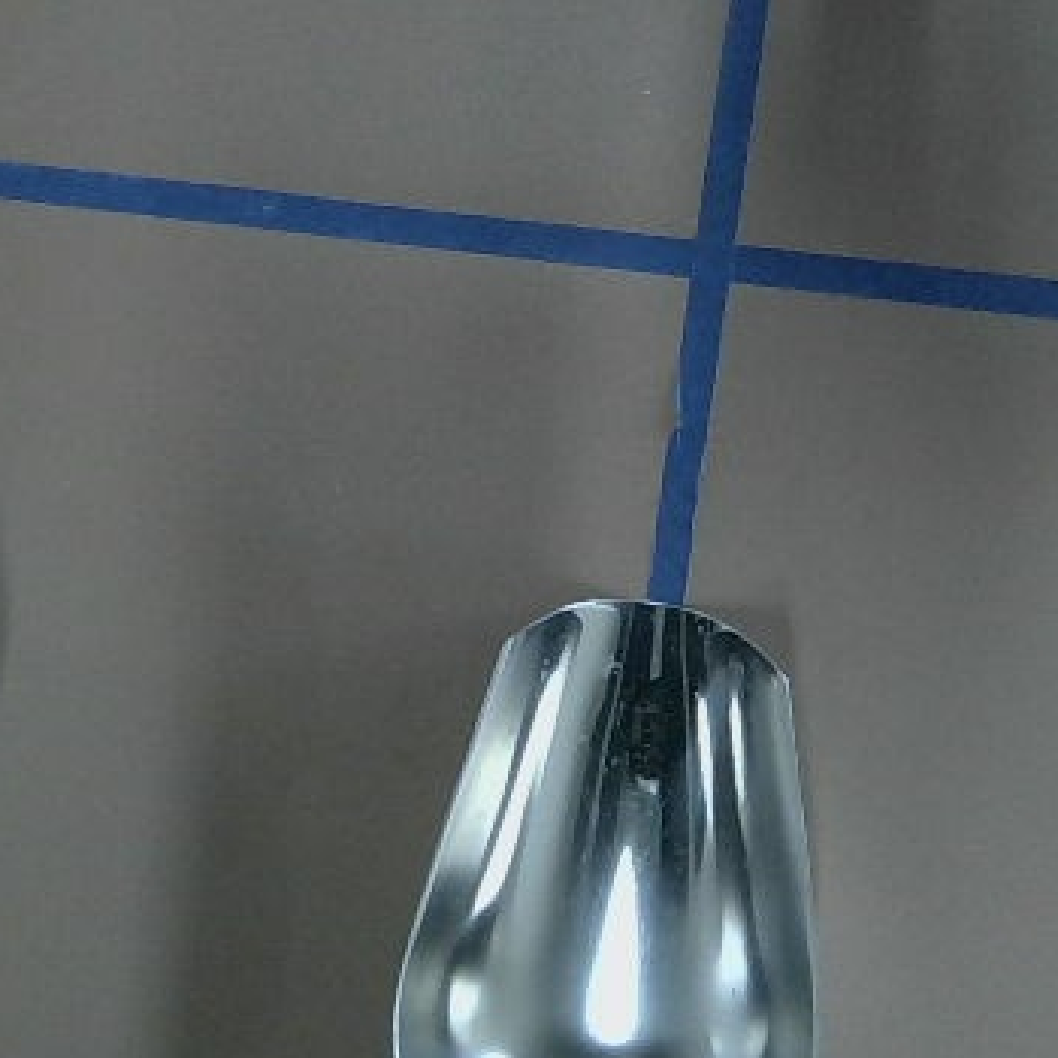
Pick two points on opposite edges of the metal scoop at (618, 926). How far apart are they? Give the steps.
Physical size ~ 9.8 cm
Endpoints: (415, 926), (811, 926)
Size in pixels = 811 - 415 = 396 px
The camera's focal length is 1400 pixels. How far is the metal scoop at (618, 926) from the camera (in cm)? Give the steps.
Distance from the camera = focal length * physical size / size in pixels = 1400 * 9.8 / 396 = 34.6 cm
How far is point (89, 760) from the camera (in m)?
0.379
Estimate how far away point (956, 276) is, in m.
0.360
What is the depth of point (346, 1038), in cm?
37.1
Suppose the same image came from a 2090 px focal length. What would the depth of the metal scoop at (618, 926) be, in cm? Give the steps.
Distance from the camera = focal length * physical size / size in pixels = 2090 * 9.8 / 396 = 51.7 cm
